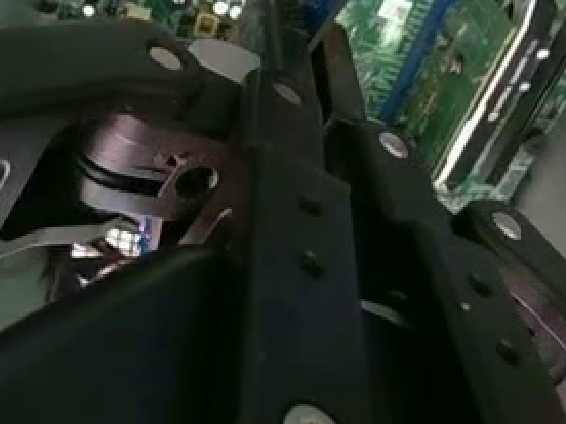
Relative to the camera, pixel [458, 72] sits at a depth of 326 mm.
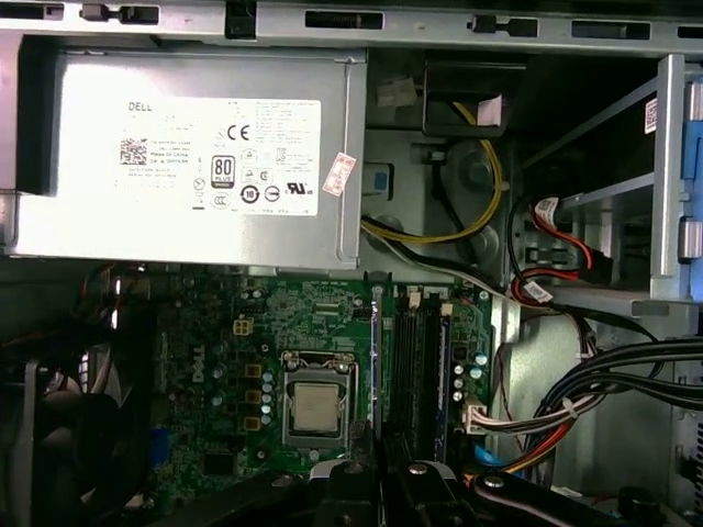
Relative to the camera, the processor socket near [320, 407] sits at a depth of 296 mm.
